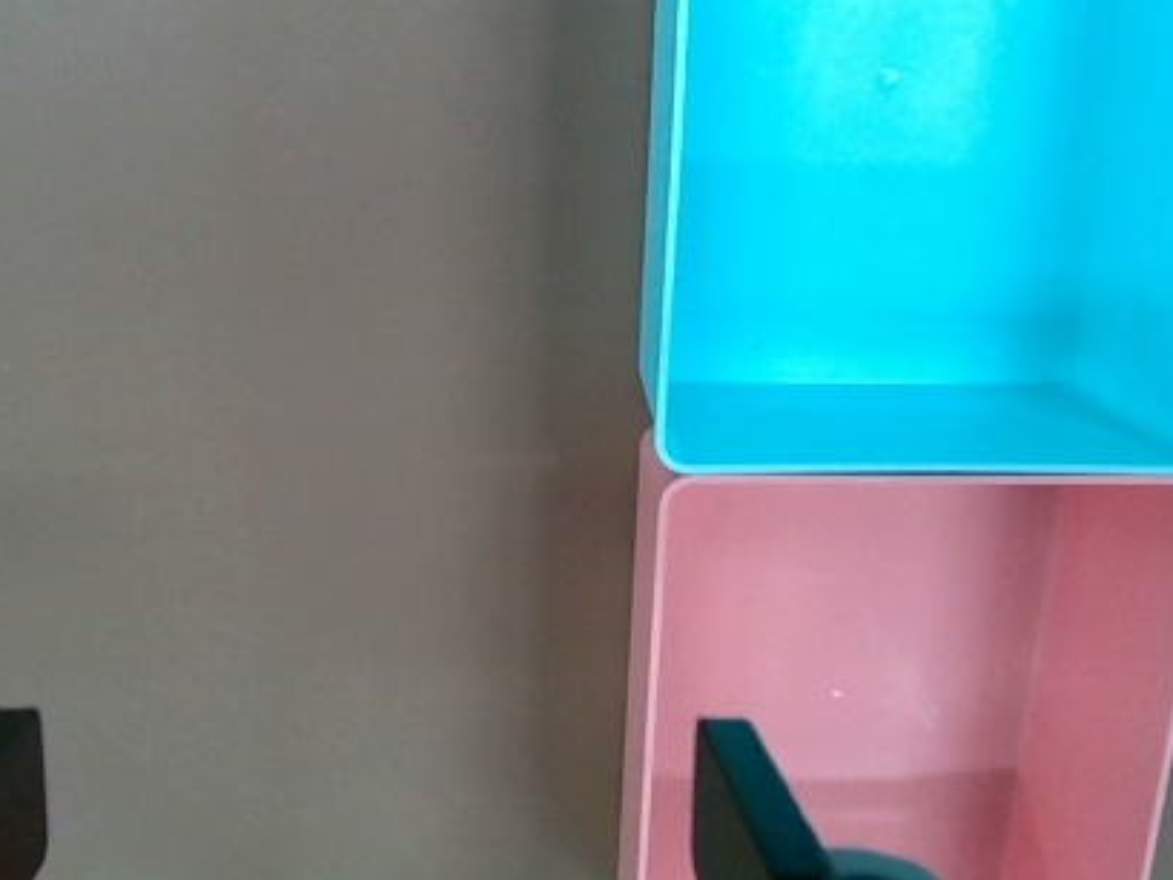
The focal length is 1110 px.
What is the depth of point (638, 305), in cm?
54.8
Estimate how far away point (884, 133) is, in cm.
52.8
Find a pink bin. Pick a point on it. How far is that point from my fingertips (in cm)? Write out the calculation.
Where the fingertips would meet: pixel (378, 740), depth ≈ 16.4 cm
Pink bin: pixel (950, 649), depth ≈ 59.3 cm
Forward = object depth - fingertip depth = 59.3 - 16.4 = 42.9 cm
Right of the fingertips ≈ 27.9 cm
Down from the fingertips ≈ 10.8 cm
Distance = √(forward² + right² + down²) = √(42.9² + 27.9² + 10.8²) = 52.3 cm
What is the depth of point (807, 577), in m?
0.582
